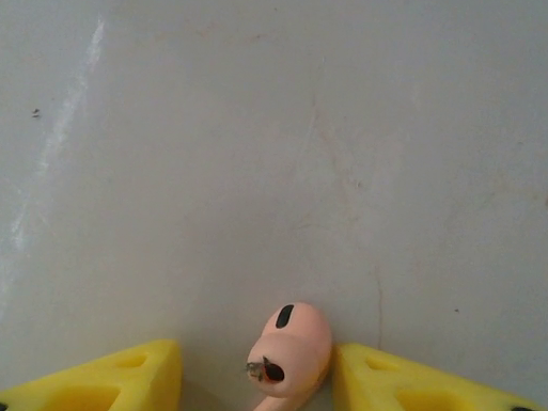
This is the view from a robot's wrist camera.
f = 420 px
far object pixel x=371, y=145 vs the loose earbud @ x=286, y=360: Pixel x=371, y=145
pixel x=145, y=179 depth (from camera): 0.097 m
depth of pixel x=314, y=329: 0.088 m
